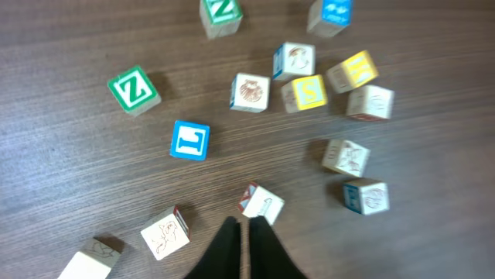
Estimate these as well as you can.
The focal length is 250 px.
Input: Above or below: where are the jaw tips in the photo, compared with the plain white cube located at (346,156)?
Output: Below
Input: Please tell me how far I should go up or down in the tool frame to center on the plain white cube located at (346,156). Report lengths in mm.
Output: Down by 51 mm
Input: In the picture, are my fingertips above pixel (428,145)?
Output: No
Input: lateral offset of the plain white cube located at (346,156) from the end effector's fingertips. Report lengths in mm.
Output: Right by 97 mm
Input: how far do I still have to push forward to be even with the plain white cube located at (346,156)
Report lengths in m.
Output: About 0.145 m
